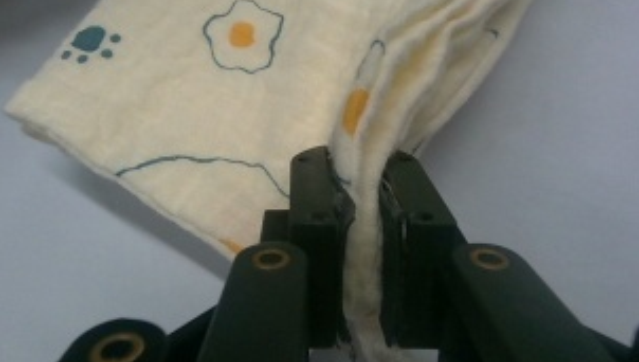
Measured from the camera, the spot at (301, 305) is 0.061 meters away.
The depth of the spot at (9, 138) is 0.185 meters.
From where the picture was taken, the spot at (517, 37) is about 0.142 meters away.
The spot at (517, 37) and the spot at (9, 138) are 0.196 meters apart.
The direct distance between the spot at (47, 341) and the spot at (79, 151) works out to 0.063 meters.
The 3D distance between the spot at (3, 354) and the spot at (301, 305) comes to 0.141 meters.
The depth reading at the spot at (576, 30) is 0.138 meters.
